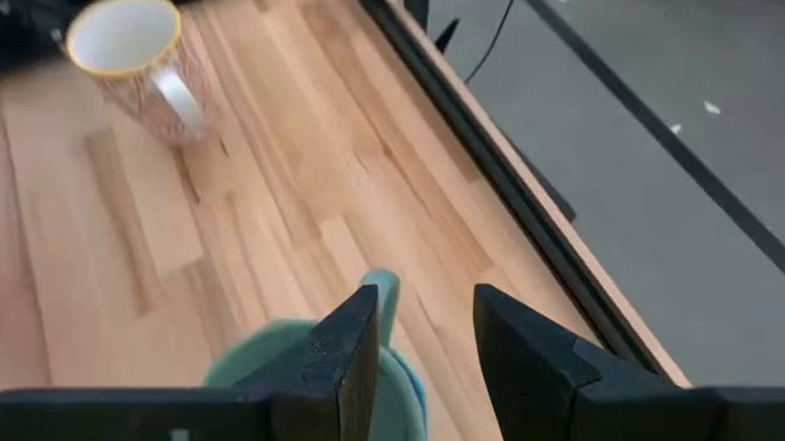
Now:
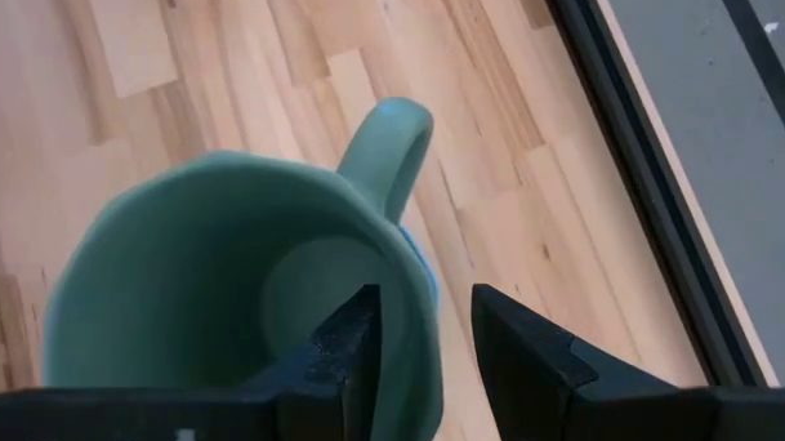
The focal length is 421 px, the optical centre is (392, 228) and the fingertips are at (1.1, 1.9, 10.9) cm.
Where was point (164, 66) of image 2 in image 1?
[194, 249]
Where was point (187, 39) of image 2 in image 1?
[211, 226]
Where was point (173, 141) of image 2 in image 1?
[203, 305]
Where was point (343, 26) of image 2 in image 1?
[329, 202]
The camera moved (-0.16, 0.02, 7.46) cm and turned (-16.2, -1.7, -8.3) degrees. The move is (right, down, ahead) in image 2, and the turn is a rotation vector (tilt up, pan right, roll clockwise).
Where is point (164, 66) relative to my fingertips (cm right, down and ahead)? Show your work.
Same point in image 1: (194, 249)
Lens distortion: small
Corrected for the turn = (194, 249) rotated by (16.2, 1.7, 8.3) degrees = (210, 100)
Parallax in x = 210 - 164 = 46 px
Pixels from centre = 210 - 392 = -182 px
Depth = (focal length * move right - pixels from centre * move ahead) / parallax = (421 * (-0.16) - (-182) * 7.46) / 46 = (-67.36 - (-1357.72)) / 46 = 1290.36 / 46 = 28.1 cm
Right of the camera ≈ -15.4 cm
Down from the camera ≈ -10.9 cm
From the fingertips = (right, down, depth) - fingertips = (-15.4, -10.9, 28.1) - (1.1, 1.9, 10.9) = (-16.5, -12.8, 17.2) cm
Is that point where the fingertips would close? no
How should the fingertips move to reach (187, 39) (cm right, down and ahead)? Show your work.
Same point in image 1: (211, 226)
Lens distortion: small
Corrected for the turn = (211, 226) rotated by (16.2, 1.7, 8.3) degrees = (228, 78)
Parallax in x = 228 - 187 = 41 px
Pixels from centre = 228 - 392 = -164 px
Depth = (focal length * move right - pixels from centre * move ahead) / parallax = (421 * (-0.16) - (-164) * 7.46) / 41 = (-67.36 - (-1223.44)) / 41 = 1156.08 / 41 = 28.2 cm
Right of the camera ≈ -13.9 cm
Down from the camera ≈ -12.8 cm
From the fingertips = (right, down, depth) - fingertips = (-13.9, -12.8, 28.2) - (1.1, 1.9, 10.9) = (-15.0, -14.7, 17.3) cm
Is that point where the fingertips would close? no
